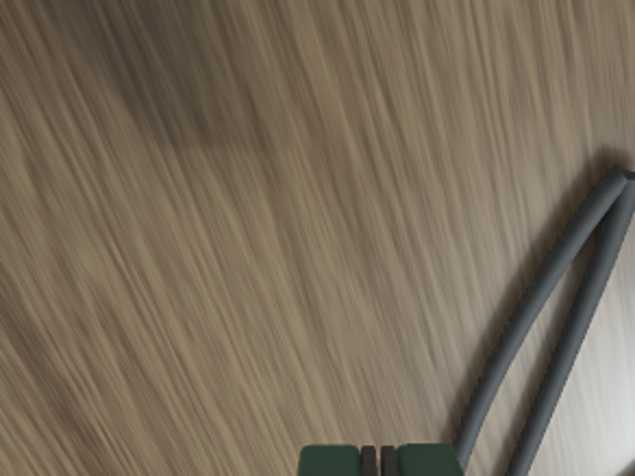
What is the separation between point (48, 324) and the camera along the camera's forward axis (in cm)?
16.1

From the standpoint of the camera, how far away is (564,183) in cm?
14.5

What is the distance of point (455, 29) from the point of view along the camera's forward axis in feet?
0.44

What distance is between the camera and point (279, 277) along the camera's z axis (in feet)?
0.51

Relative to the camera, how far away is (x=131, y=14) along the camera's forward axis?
137 mm

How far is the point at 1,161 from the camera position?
5.81 inches
